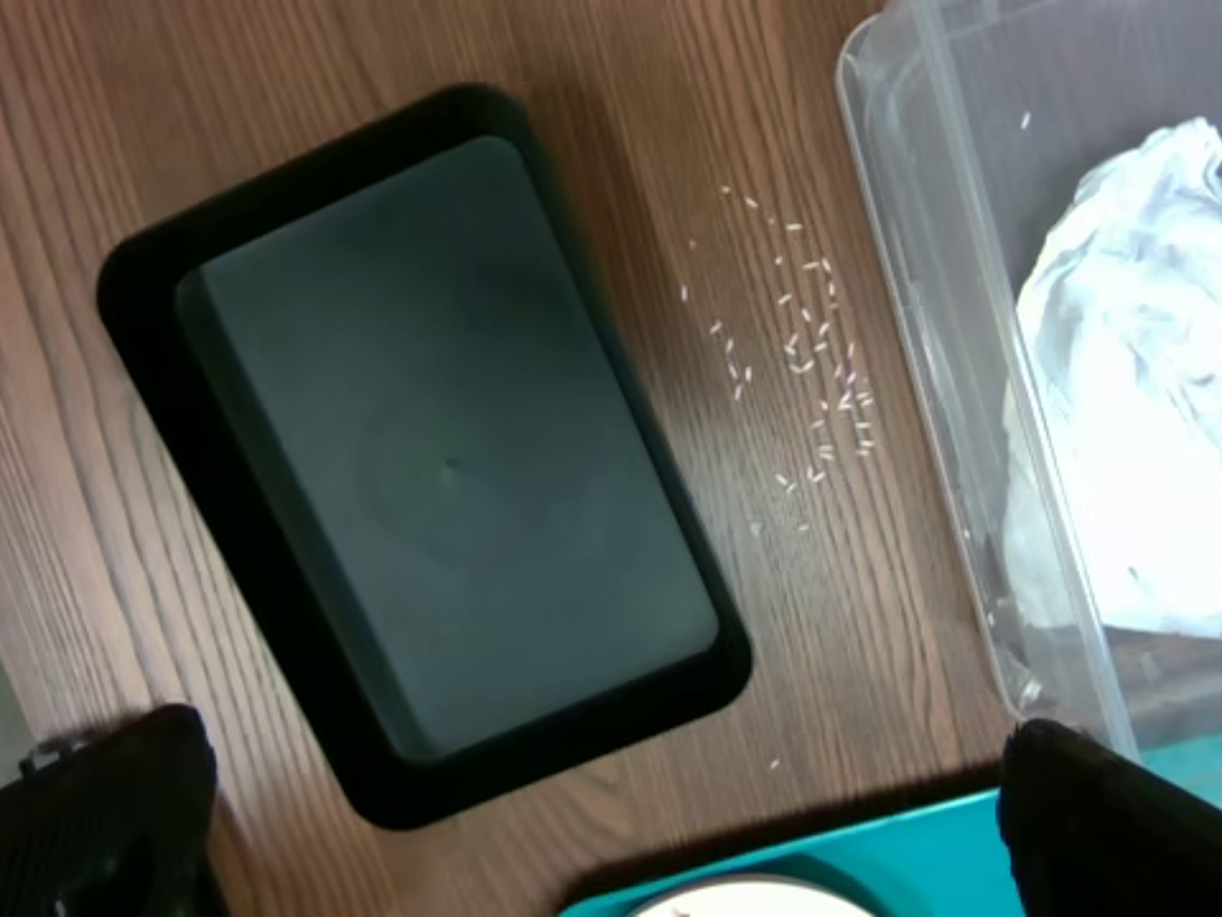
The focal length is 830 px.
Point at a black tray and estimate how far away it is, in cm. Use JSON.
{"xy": [357, 319], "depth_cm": 36.4}
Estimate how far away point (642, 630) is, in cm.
38.3
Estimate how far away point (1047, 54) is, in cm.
33.8
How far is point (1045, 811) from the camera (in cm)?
8.6
